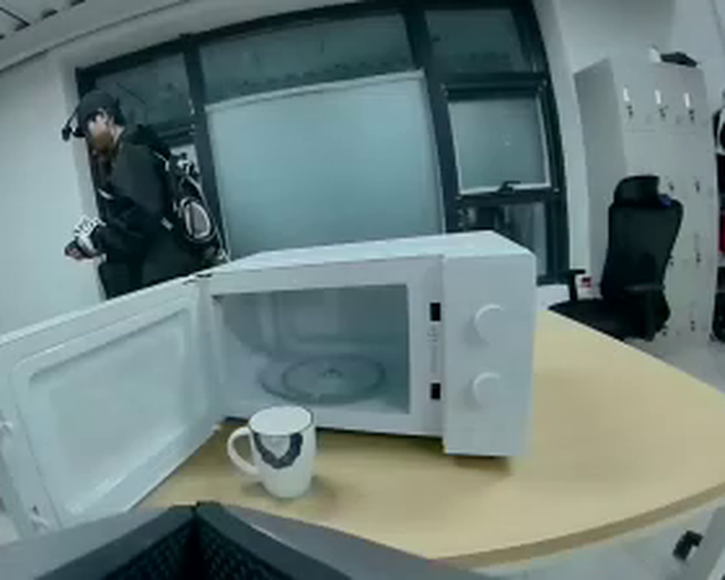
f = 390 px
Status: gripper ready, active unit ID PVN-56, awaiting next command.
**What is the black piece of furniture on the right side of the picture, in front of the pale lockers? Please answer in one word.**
Chair

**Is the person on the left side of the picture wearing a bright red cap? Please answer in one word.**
No

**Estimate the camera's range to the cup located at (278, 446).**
0.40 m

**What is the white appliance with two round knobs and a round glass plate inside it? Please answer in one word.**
Microwave

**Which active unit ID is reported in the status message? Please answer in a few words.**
PVN-56

